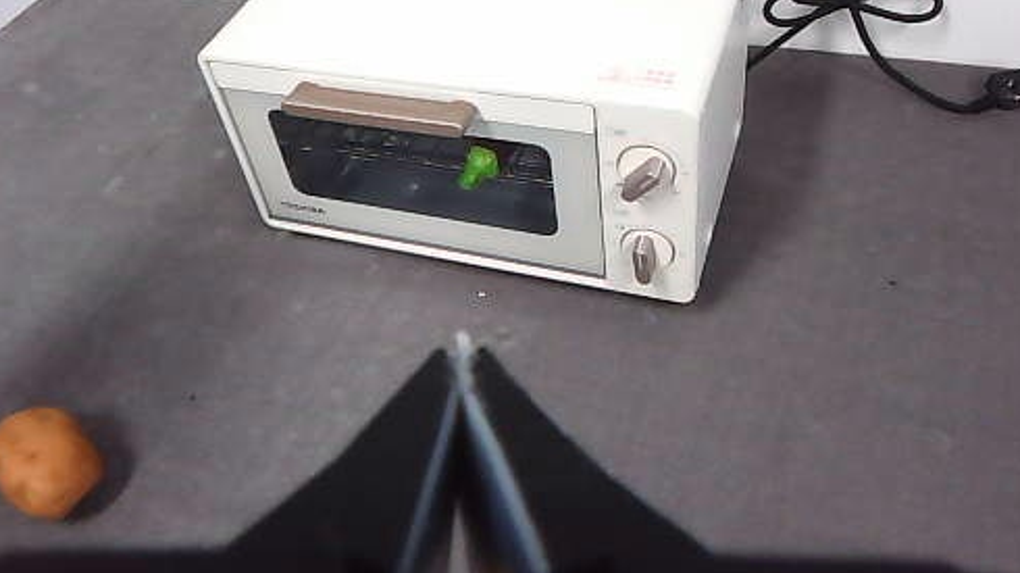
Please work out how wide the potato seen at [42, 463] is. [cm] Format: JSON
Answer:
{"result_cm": 7.8}
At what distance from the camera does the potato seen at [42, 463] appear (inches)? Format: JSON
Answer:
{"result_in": 24.2}
